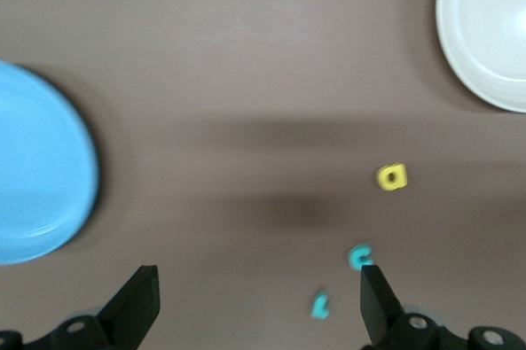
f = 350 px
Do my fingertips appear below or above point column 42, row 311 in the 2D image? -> Above.
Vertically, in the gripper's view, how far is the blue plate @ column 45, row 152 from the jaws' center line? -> Up 38 mm.
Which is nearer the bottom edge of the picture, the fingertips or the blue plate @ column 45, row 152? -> The fingertips.
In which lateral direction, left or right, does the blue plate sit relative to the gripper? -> Left.
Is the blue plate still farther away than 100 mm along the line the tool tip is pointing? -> Yes.
